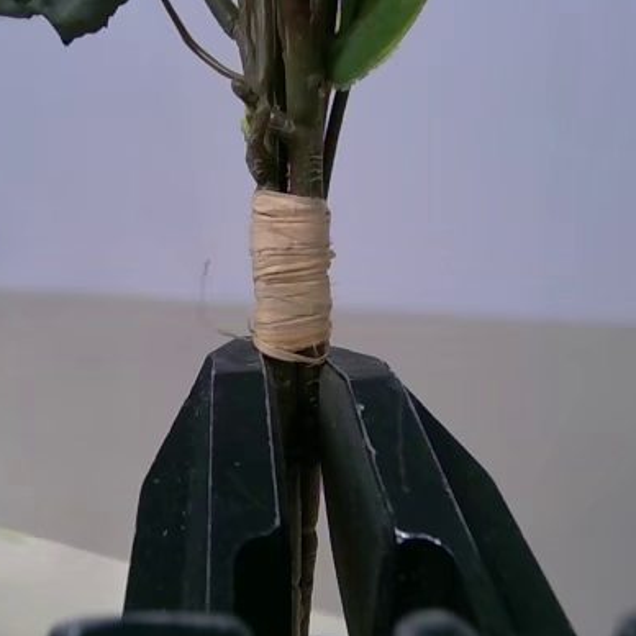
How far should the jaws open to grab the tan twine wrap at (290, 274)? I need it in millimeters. 11mm
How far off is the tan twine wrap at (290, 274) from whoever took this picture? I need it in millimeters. 91mm
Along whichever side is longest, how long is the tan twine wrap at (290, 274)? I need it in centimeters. 2.3cm
